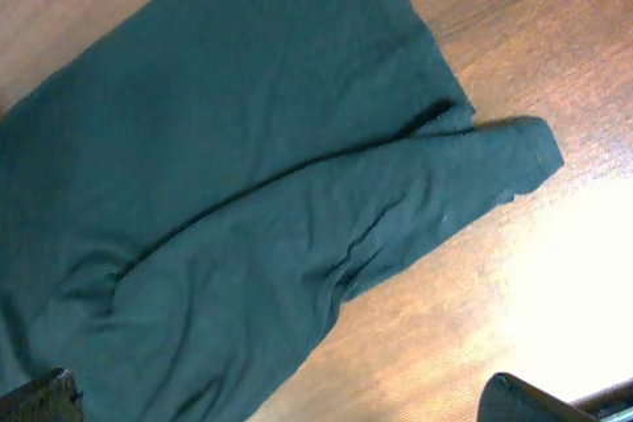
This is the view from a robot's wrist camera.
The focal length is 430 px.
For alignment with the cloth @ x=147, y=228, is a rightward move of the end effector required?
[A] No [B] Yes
A
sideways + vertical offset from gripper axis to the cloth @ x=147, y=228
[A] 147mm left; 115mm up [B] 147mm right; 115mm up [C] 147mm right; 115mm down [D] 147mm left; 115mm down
D
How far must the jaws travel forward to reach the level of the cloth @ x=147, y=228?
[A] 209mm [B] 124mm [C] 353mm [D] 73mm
C
